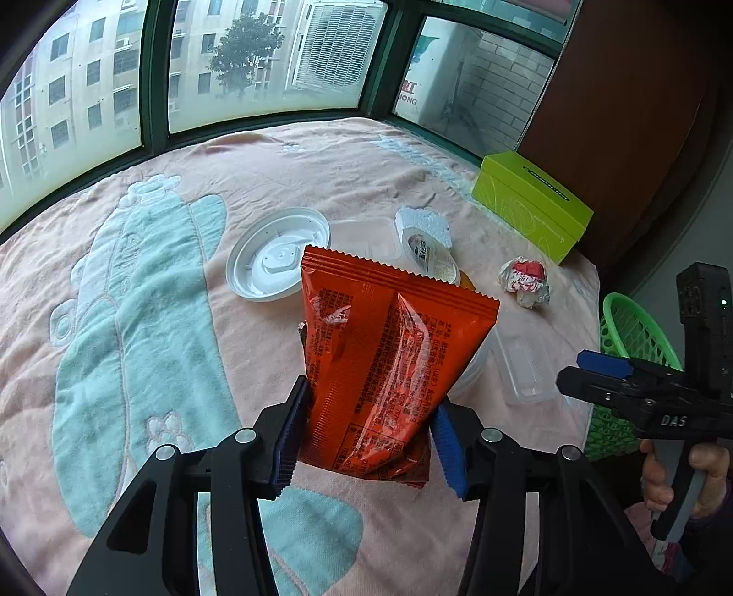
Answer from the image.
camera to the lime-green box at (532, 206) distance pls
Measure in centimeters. The distance from the camera to the lime-green box at (532, 206) is 37.9 cm.
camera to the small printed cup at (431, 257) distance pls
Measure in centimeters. The distance from the camera to the small printed cup at (431, 257) is 24.9 cm.
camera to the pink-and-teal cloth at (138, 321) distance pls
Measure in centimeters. The distance from the camera to the pink-and-teal cloth at (138, 321) is 17.5 cm.
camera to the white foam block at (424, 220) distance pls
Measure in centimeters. The distance from the camera to the white foam block at (424, 220) is 30.6 cm.
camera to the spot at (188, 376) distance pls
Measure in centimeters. The distance from the camera to the spot at (188, 376) is 16.5 cm.
